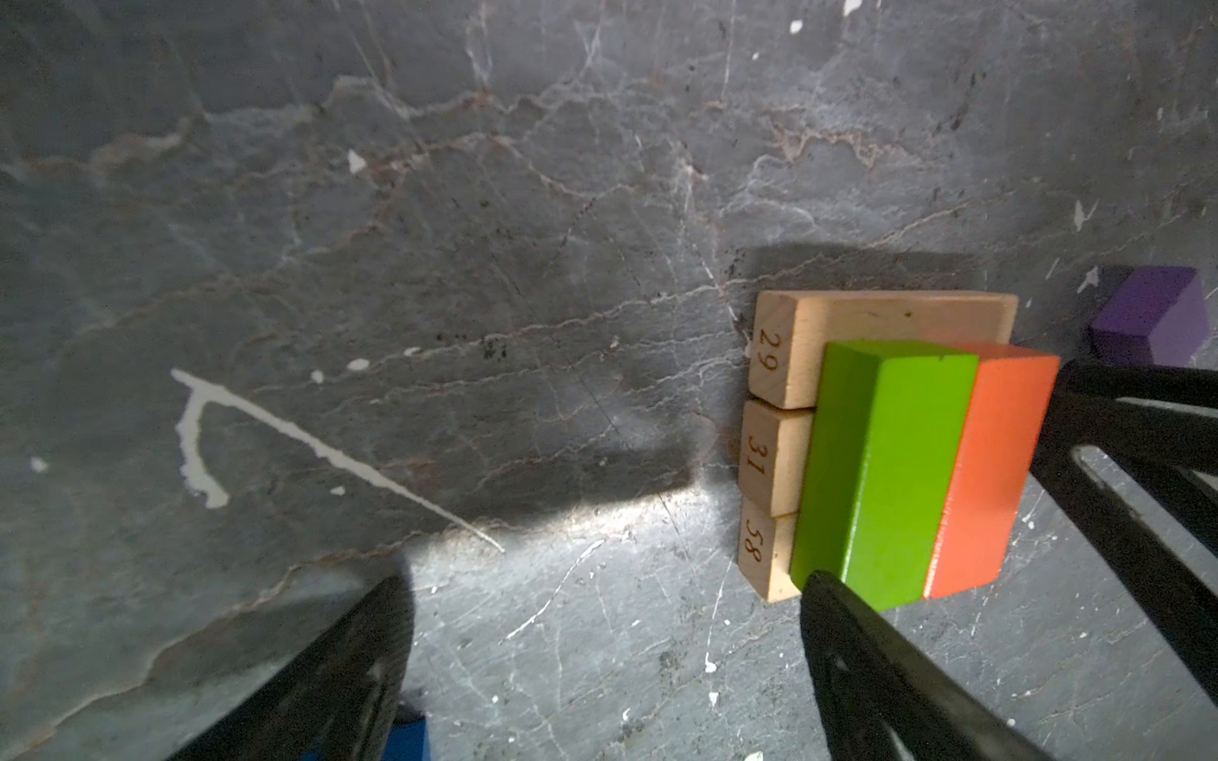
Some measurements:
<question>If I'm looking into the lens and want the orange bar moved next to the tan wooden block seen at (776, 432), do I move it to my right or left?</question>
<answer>right</answer>
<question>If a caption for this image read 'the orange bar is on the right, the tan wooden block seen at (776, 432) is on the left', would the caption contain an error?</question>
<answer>no</answer>
